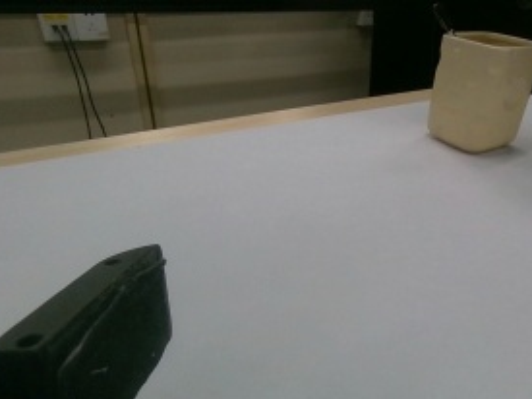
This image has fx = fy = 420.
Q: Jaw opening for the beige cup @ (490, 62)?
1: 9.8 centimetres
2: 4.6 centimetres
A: 1
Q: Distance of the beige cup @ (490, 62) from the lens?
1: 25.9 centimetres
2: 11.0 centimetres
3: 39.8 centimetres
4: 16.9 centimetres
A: 3
